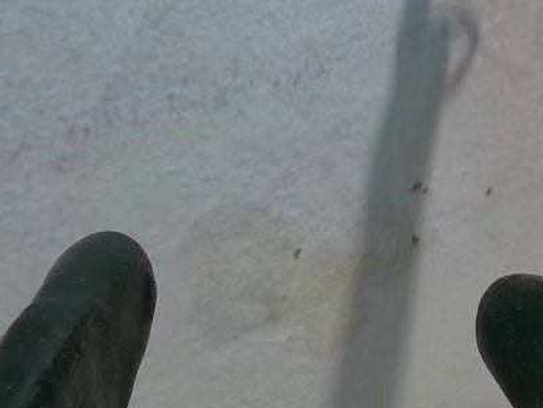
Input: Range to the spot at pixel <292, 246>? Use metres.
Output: Around 0.23 m.
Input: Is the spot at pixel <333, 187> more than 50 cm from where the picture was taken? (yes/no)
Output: No.
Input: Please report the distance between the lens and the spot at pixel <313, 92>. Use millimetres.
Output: Close to 216 mm.
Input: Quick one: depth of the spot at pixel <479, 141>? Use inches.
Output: The spot at pixel <479, 141> sits about 10 in away.
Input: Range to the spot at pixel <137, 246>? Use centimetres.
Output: Close to 10 cm.
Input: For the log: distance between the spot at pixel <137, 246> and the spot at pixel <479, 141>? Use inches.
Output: Approximately 8 in.
